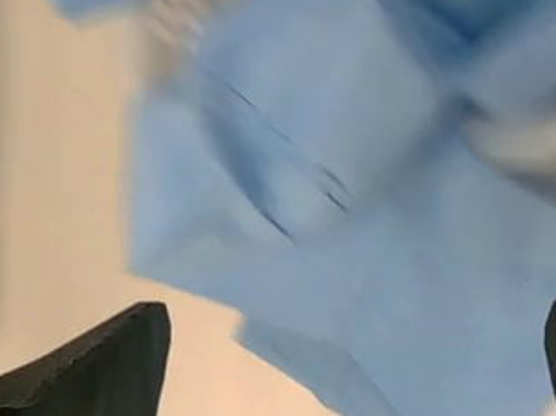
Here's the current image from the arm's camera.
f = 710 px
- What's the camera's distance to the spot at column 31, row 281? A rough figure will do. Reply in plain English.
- Its depth is about 530 mm.
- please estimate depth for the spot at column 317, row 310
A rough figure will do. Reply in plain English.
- 343 mm.
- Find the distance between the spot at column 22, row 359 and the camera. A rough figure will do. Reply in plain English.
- Somewhere near 529 mm.
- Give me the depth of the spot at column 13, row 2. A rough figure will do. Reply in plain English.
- Roughly 570 mm.
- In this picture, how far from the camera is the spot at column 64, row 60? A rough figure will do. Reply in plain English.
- 533 mm from the camera.
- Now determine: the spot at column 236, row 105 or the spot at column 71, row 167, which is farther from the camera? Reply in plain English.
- The spot at column 71, row 167 is further away.
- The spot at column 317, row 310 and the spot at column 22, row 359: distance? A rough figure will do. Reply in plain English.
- They're about 281 mm apart.
